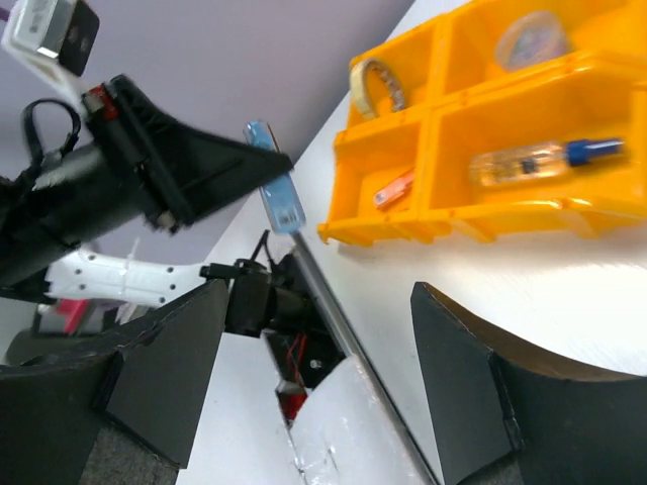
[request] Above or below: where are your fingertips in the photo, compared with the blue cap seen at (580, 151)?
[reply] below
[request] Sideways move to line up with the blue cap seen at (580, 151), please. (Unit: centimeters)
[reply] right: 21.2 cm
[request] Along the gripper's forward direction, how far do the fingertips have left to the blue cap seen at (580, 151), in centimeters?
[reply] 18.9 cm
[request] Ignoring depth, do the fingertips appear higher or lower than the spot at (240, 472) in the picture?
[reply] higher
